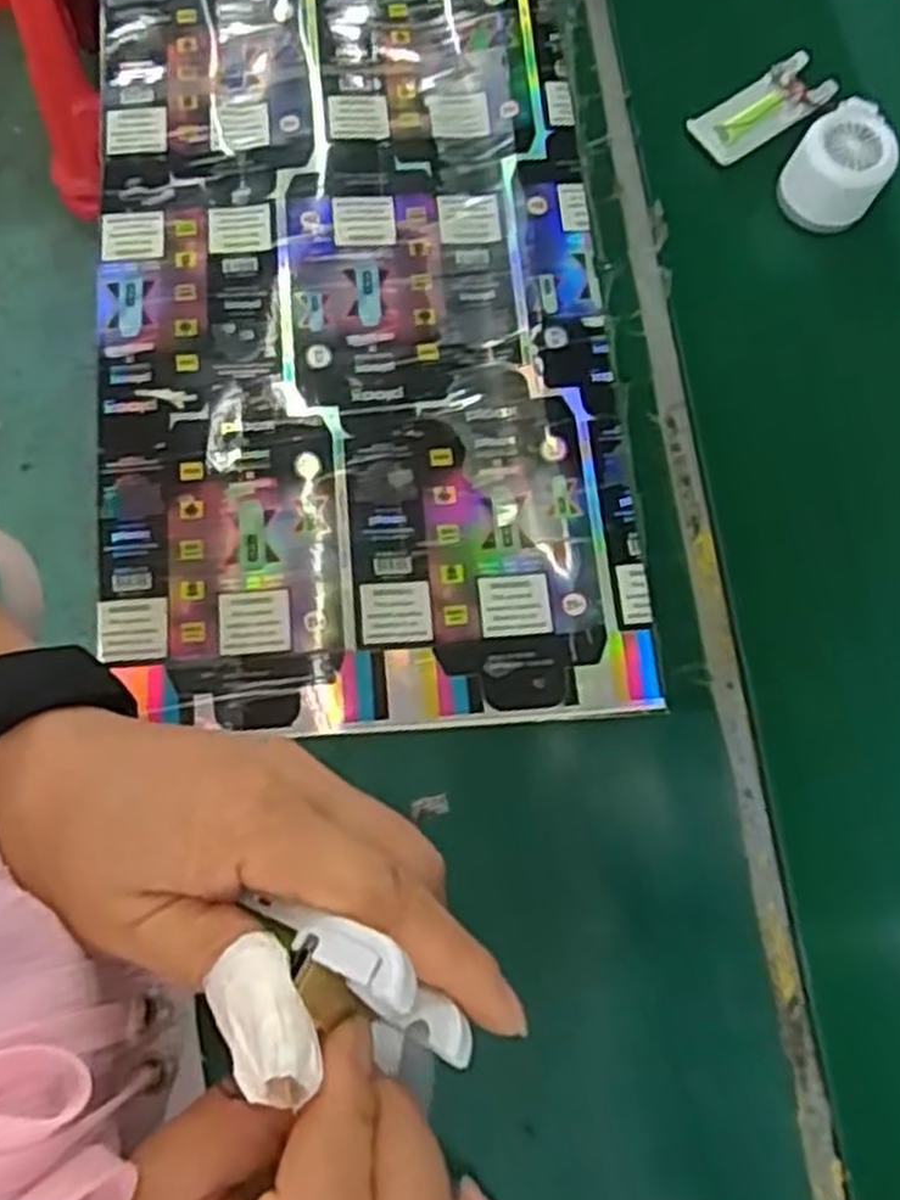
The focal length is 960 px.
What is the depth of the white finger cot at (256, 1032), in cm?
20.7
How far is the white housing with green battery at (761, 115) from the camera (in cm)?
65.8
